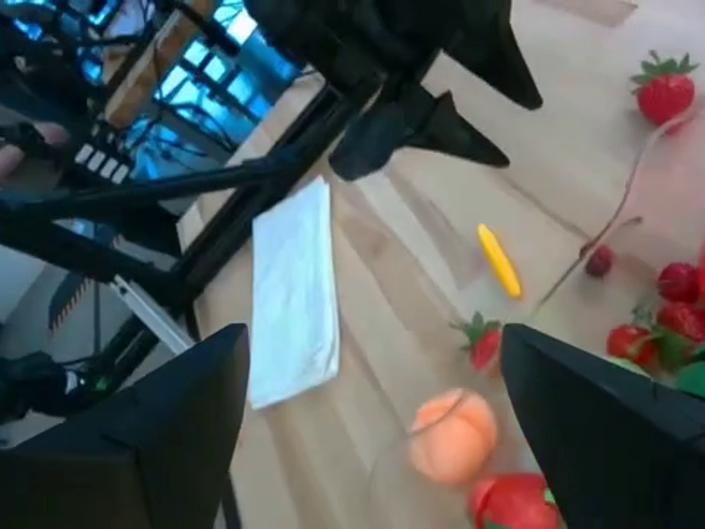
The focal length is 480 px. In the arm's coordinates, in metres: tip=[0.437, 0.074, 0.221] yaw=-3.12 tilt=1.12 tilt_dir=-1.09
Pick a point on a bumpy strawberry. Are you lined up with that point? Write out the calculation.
Bumpy strawberry: at (483, 329)
Where the gripper would land if lowered straight down: (654, 475)
Gap right in the picture ≈ -0.069 m
Gap up in the picture ≈ 0.098 m
Picture right, in the arm's axes = (cos(yaw), sin(yaw)) = (cos(-3.12), sin(-3.12)) = (-1.000, -0.022)
Picture up, in the arm's axes = (-sin(yaw), cos(yaw)) = (0.022, -1.000)
Move = gap right × picture right + gap up × picture up = -0.069 × (-1.000, -0.022) + 0.098 × (0.022, -1.000) = (0.071, -0.096) m
Target = tip + move = (0.437, 0.074) + (0.071, -0.096) = (0.508, -0.022) m
Length of the move = √(0.071² + (-0.096)²) = 0.119 m
Lined up (within 0.02 m)? 0.119 ≥ 0.02, so no
